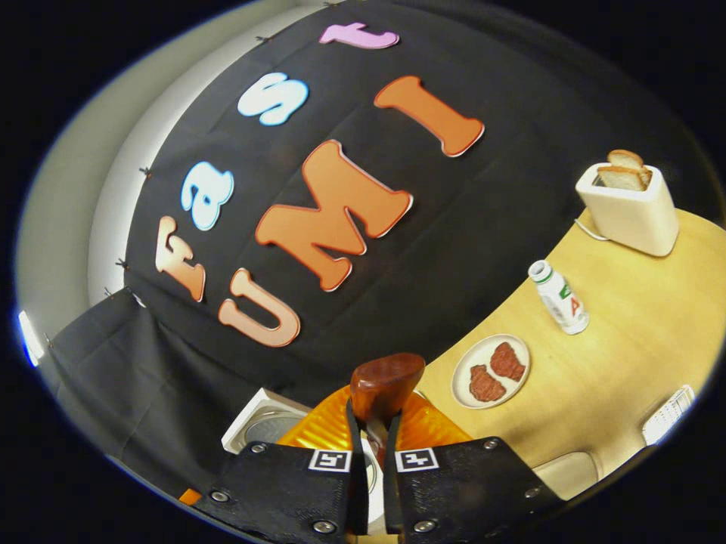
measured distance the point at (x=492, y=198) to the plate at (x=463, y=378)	538 millimetres.
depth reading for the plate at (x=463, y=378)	504 millimetres.
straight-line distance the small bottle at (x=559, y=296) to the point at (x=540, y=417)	248 millimetres.
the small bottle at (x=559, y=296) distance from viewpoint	289 millimetres.
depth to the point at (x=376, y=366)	104 millimetres.
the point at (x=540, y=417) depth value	256 millimetres.
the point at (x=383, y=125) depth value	509 millimetres.
